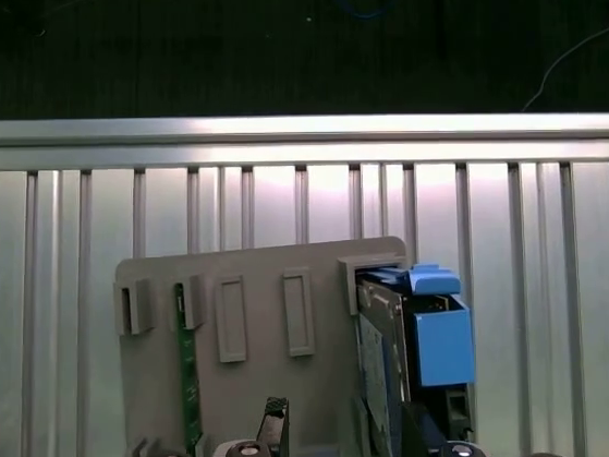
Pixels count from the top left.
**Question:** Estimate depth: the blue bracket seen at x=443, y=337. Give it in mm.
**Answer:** 154 millimeters

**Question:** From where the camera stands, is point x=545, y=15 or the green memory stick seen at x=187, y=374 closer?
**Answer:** the green memory stick seen at x=187, y=374

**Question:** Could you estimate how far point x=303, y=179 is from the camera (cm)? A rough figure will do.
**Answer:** 32 centimeters

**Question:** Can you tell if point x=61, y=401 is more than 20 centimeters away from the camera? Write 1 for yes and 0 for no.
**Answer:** 1

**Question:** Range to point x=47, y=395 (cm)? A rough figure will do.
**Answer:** 31 centimeters

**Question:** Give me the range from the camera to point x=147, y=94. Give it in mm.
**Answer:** 1124 millimeters

